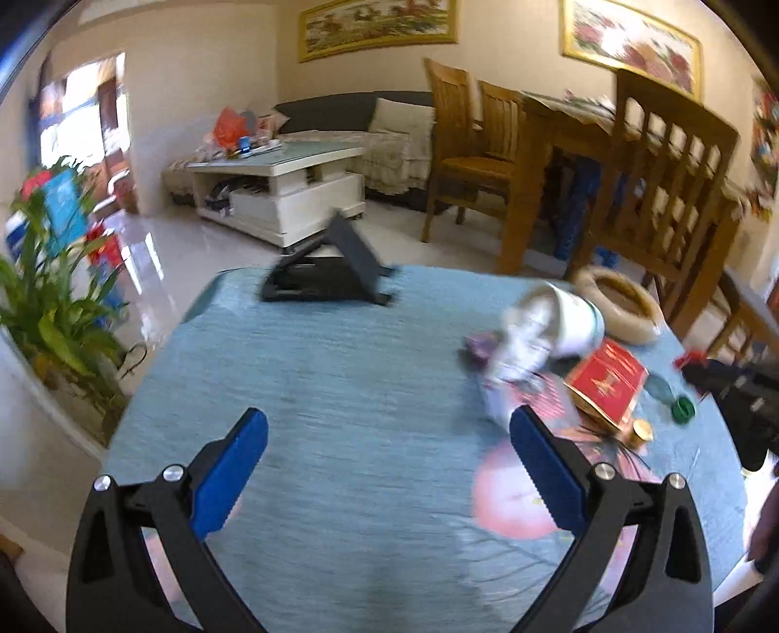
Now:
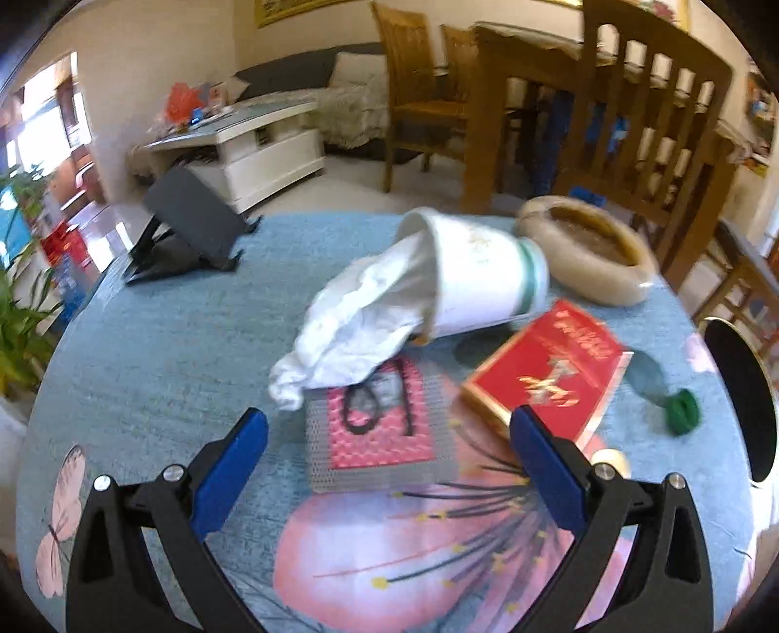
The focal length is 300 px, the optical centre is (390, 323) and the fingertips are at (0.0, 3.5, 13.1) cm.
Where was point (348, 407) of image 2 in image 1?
[522, 392]
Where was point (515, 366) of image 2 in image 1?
[590, 376]
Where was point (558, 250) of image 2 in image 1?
[604, 308]
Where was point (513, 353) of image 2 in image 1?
[588, 368]
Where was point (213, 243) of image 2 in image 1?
[370, 280]
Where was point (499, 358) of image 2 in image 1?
[582, 371]
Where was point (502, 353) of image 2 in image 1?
[583, 368]
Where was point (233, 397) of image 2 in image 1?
[425, 395]
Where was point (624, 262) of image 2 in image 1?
[642, 315]
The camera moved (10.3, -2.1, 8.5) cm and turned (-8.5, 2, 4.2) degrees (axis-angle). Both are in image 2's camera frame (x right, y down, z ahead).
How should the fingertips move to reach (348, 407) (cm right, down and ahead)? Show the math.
In image 1: (522, 392)
Lens distortion: too large to triangulate
Estimated depth ≈ 11.4 cm
Right of the camera = (x − centre x) × depth / focal length = (348 − 390) × 11.4 / 300 = -1.6 cm
Down from the camera = (y − centre y) × depth / focal length = (407 − 323) × 11.4 / 300 = 3.2 cm
Offset = (right, down, depth) − fingertips = (-1.6, 3.2, 11.4) − (0.0, 3.5, 13.1) = (-1.6, -0.3, -1.7) cm
Between the fingers? yes
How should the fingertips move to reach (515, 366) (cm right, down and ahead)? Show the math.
In image 1: (590, 376)
Lens distortion: too large to triangulate
Estimated depth ≈ 13.7 cm
Right of the camera ≈ 6.1 cm
Down from the camera ≈ 2.1 cm
Offset = (right, down, depth) − fingertips = (6.1, 2.1, 13.7) − (0.0, 3.5, 13.1) = (6.1, -1.4, 0.6) cm
Between the fingers? no
